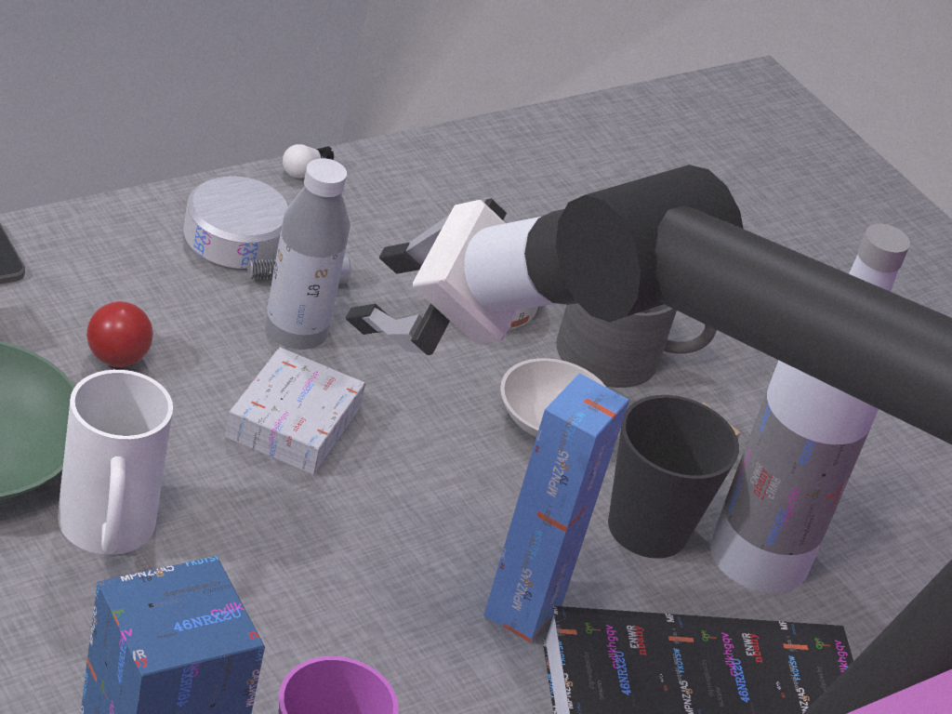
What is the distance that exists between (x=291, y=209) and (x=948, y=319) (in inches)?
29.89

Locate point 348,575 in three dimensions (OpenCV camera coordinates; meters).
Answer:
(-0.089, 0.152, 1.532)

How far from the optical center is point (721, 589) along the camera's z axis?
1595 millimetres

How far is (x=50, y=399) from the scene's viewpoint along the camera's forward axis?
1.578m

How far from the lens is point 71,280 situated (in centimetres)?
171.0

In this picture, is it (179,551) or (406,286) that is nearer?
(179,551)

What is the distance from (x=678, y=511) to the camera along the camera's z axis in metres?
1.564

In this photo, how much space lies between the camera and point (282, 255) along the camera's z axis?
1.658 meters

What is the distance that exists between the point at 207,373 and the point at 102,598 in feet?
1.526

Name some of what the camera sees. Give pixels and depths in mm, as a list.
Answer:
- mug (113,466): 1433 mm
- box (555,505): 1440 mm

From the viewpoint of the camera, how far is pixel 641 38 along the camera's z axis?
3.810m

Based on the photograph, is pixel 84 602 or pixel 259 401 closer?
pixel 84 602

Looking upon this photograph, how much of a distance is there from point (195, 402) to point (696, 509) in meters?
0.379

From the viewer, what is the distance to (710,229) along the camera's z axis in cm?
108.3

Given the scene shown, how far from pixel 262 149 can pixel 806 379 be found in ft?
5.532

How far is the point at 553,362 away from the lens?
1.712 metres

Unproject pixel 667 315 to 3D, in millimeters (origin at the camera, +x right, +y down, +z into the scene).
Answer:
(148, -32, 1710)

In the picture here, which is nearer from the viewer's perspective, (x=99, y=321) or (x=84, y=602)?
(x=84, y=602)
